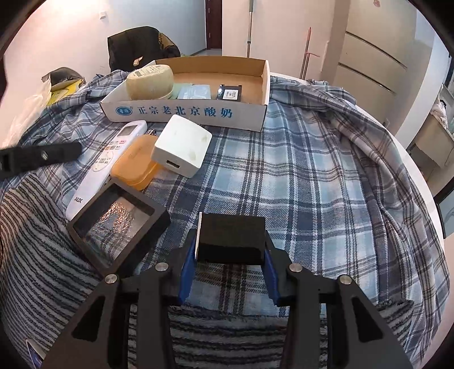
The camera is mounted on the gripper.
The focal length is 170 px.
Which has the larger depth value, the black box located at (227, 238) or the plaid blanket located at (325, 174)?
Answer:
the plaid blanket
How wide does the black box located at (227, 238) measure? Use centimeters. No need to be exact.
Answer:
My estimate is 4 cm.
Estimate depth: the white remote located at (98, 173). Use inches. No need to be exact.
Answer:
Roughly 5 in from the viewpoint.
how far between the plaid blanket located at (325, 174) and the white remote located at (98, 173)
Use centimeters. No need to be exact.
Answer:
About 23 cm, straight-line.
